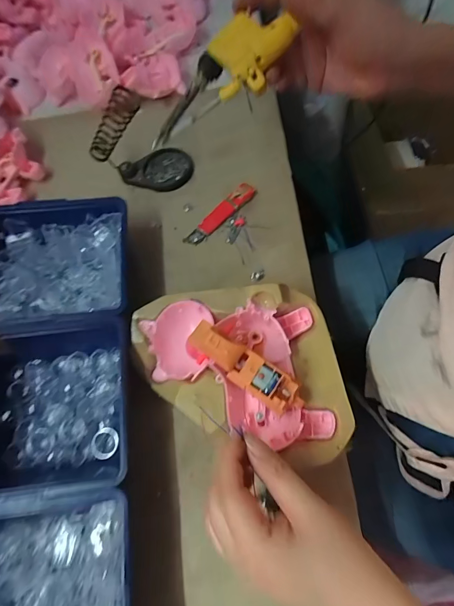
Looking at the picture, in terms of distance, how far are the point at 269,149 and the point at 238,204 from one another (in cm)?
9.7

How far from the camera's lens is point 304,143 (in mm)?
761

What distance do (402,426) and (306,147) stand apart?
2.145ft

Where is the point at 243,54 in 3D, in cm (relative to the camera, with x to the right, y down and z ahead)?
(1.2, -18.3, 24.4)

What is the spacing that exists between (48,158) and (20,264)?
0.752ft

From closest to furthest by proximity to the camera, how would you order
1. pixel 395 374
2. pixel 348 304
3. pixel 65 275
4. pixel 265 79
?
pixel 265 79 < pixel 395 374 < pixel 65 275 < pixel 348 304

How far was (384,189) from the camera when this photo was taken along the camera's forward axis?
0.696 meters

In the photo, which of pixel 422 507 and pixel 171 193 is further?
pixel 171 193

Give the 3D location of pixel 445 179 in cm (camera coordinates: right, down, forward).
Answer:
(43.4, -24.4, 65.5)

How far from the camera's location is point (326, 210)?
87.2cm

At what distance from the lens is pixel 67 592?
0.265 meters

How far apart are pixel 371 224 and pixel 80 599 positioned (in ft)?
3.030

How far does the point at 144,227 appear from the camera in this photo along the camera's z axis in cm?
41.2

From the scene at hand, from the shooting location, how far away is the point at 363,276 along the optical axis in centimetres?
42.5

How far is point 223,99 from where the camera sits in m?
0.268

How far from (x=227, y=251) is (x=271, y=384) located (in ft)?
0.627

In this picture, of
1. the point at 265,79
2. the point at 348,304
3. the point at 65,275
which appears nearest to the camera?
the point at 265,79

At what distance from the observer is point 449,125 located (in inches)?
37.22

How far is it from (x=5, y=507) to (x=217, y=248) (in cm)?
30.5

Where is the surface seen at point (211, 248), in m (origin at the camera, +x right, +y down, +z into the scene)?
(-0.018, -0.064, 0.393)

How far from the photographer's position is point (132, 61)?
0.494 meters

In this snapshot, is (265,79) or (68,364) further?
(68,364)

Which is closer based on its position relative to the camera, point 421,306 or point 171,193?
point 421,306
